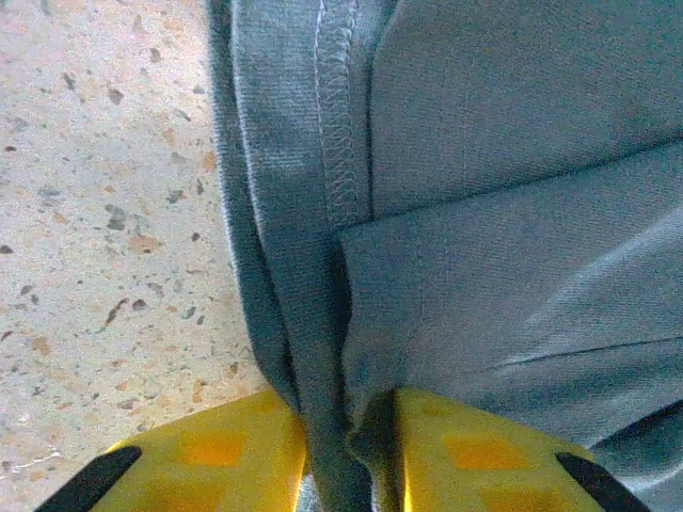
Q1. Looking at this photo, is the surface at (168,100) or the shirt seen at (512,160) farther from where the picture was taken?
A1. The shirt seen at (512,160)

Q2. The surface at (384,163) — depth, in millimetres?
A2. 84mm

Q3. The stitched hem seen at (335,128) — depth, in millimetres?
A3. 78mm

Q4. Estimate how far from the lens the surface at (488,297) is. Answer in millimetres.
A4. 90mm

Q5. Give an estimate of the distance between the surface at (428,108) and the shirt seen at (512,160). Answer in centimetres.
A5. 2.4cm

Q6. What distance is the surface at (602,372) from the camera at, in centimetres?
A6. 10.4cm

